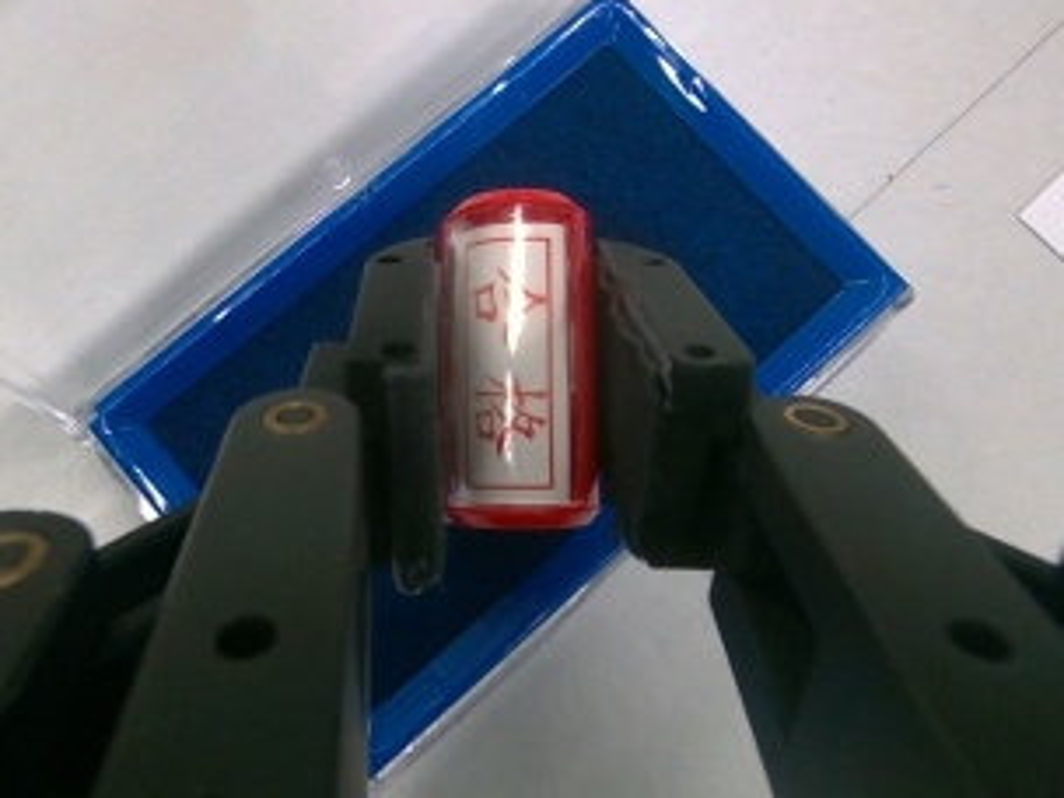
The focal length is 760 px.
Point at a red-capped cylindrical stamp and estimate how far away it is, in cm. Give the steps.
Pixel: (516, 250)
Edge pixels: (514, 190), (520, 526)
Apparent size = √((520 − 514)² + (526 − 190)²) = 336 px
Physical size ≈ 4.6 cm
Distance = focal length × physical size / apparent size = 760 × 4.6 / 336 = 10.4 cm
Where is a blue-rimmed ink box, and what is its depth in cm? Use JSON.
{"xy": [600, 124], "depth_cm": 14.8}
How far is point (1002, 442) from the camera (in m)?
0.153
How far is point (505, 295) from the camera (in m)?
0.104
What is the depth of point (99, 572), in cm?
6.6
